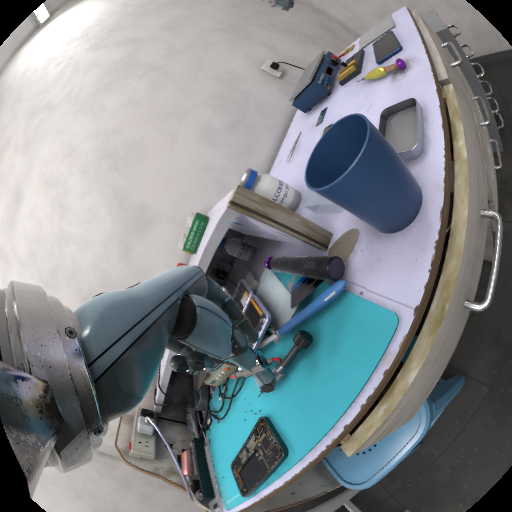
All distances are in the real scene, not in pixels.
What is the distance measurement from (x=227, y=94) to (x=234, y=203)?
61.9cm

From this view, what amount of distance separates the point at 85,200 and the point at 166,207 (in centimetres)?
28.9

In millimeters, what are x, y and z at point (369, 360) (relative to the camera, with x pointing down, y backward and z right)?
(83, -125, 90)

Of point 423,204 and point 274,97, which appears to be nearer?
point 423,204

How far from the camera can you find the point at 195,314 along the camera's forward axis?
0.101 metres

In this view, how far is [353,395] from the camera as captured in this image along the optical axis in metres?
0.121

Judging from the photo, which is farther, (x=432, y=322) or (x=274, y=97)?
(x=274, y=97)

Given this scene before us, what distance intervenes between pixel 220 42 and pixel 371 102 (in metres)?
0.750

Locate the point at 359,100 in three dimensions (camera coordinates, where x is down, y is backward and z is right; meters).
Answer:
(-0.278, -0.246, 0.185)

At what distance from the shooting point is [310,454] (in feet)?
0.394

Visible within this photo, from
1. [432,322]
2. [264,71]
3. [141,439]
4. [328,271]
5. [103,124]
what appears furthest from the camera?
[264,71]

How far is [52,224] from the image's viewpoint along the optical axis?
41.5 cm

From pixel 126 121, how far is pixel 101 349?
28.45 inches

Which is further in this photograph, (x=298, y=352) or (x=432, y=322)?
(x=298, y=352)

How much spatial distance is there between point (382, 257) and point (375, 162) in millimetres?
90

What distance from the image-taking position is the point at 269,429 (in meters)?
0.176

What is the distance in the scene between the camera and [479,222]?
0.120m

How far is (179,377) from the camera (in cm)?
57.8

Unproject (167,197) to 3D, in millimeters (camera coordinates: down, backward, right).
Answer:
(-175, -540, -265)

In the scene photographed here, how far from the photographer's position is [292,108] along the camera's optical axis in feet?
1.991

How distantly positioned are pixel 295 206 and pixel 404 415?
35.4 cm

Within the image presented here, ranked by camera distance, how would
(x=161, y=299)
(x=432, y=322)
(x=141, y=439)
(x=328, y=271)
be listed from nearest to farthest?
(x=161, y=299), (x=432, y=322), (x=328, y=271), (x=141, y=439)

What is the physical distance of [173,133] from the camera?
19.99 inches
